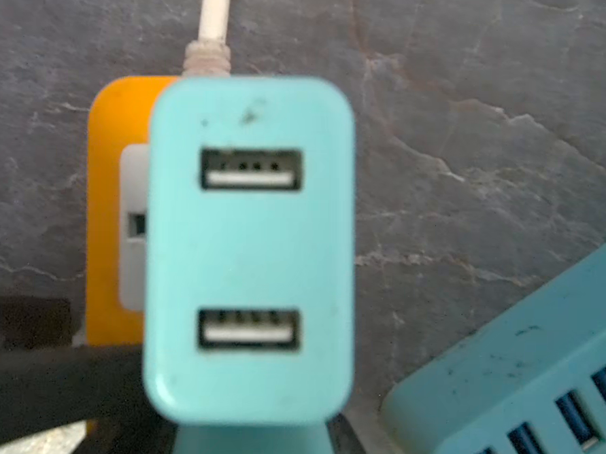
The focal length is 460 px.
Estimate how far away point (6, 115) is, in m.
0.132
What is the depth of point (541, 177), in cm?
13.2
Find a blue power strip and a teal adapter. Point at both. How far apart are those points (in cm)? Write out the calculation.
Blue power strip: pixel (548, 427), depth ≈ 9.9 cm
Teal adapter: pixel (249, 345), depth ≈ 5.6 cm
Gap in the image plane ≈ 7.2 cm
Depth gap = 9.9 - 5.6 = 4.3 cm
Straight-line distance = sqrt(gap in the image plane^2 + depth gap^2) = sqrt(7.2^2 + 4.3^2) = 8.4 cm
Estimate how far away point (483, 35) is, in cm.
13.4
